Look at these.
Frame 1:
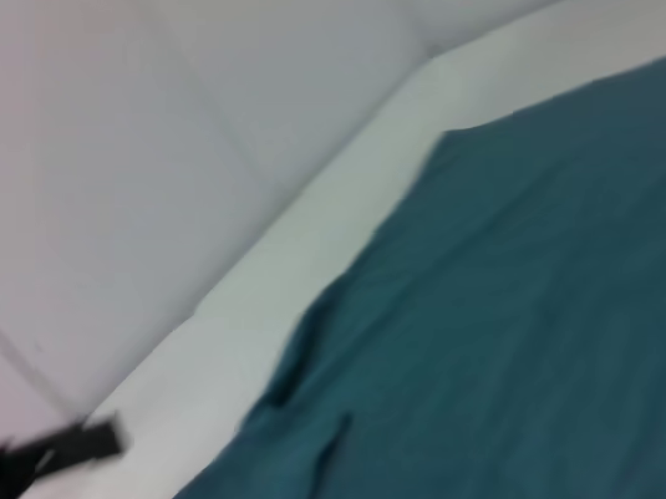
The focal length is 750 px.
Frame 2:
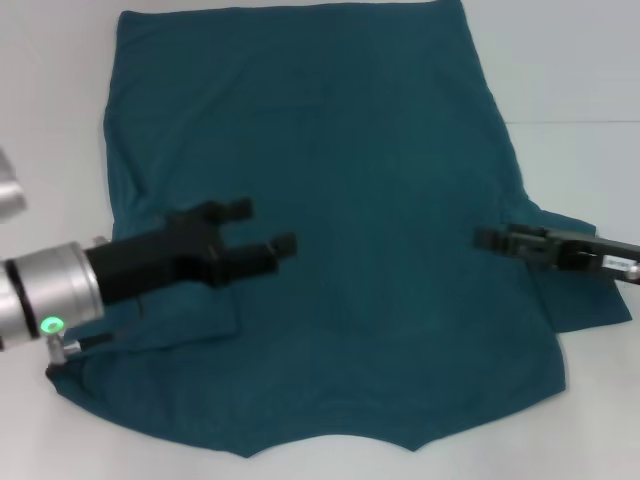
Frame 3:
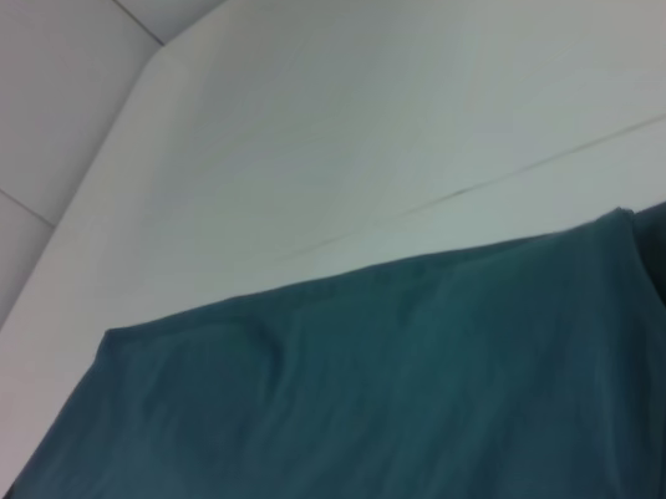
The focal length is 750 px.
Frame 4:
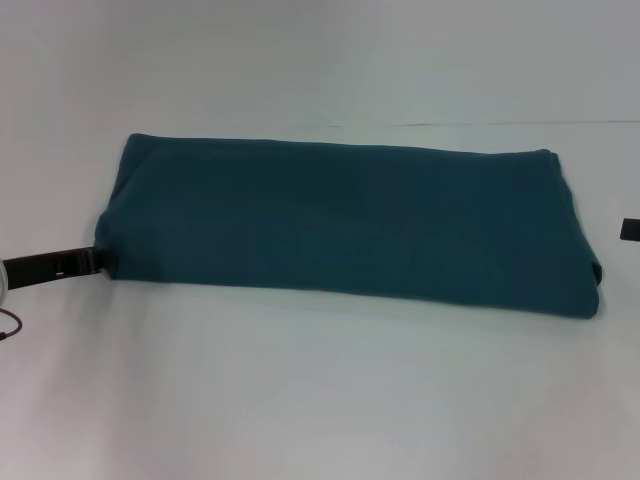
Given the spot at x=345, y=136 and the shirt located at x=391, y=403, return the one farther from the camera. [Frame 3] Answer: spot at x=345, y=136
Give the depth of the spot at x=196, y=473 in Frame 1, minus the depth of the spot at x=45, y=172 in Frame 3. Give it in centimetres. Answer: -49.3
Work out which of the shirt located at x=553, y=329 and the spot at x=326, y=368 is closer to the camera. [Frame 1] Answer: shirt located at x=553, y=329
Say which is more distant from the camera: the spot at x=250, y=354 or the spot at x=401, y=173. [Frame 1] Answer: spot at x=401, y=173
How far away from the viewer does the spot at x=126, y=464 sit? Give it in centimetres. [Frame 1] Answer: 67.2
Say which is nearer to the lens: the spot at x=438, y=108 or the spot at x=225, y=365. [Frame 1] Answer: spot at x=225, y=365
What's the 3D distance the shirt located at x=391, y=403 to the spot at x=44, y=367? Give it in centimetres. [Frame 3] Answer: 50.5
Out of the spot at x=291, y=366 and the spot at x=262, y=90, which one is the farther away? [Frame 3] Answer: spot at x=262, y=90
